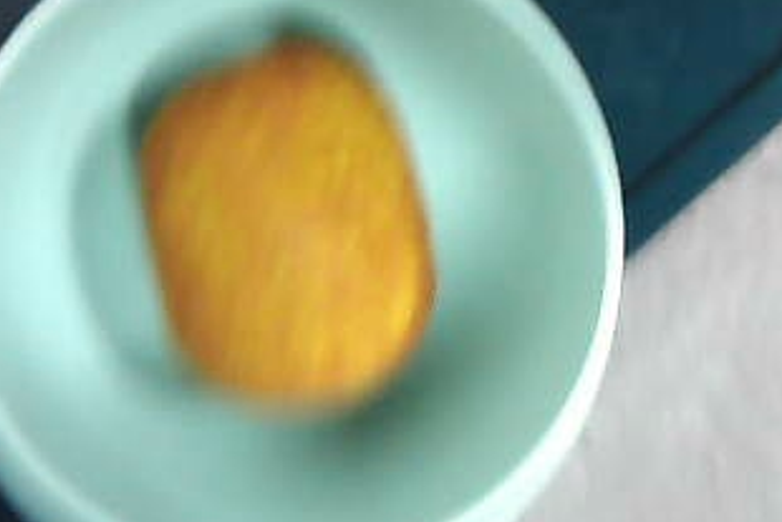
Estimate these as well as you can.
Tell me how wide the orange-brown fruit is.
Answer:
5.3 cm
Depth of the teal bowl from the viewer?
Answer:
21.1 cm
